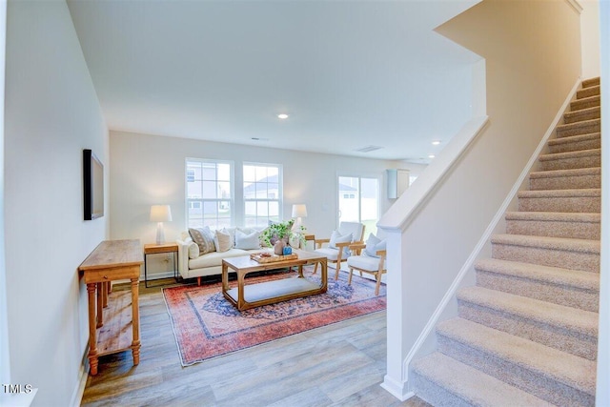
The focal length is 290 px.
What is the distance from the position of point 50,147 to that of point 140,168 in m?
3.60

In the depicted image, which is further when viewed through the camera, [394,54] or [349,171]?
[349,171]

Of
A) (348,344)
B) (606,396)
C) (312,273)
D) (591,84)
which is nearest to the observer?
(606,396)

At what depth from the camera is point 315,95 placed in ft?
10.5

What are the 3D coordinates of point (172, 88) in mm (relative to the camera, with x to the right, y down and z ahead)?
(-1325, -1150, 2910)

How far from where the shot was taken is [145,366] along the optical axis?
2207 millimetres

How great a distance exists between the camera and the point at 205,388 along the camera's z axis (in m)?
1.96

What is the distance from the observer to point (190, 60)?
238 cm

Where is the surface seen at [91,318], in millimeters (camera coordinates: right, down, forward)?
(-1559, 840, 2127)

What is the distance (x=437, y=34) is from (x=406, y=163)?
648 centimetres

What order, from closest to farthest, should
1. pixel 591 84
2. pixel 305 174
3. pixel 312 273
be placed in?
pixel 591 84 < pixel 312 273 < pixel 305 174

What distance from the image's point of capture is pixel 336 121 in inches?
164

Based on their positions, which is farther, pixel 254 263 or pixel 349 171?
pixel 349 171

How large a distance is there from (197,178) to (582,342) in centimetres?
525

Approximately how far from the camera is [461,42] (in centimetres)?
225

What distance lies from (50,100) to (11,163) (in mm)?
624

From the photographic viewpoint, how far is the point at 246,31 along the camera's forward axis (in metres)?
2.01

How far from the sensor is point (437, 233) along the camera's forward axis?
6.54ft

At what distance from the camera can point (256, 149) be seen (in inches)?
229

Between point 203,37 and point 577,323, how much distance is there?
113 inches

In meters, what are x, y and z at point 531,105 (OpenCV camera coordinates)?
(2.20, -0.95, 2.84)

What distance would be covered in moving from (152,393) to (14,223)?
4.79 feet

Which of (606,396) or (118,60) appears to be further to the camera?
(118,60)
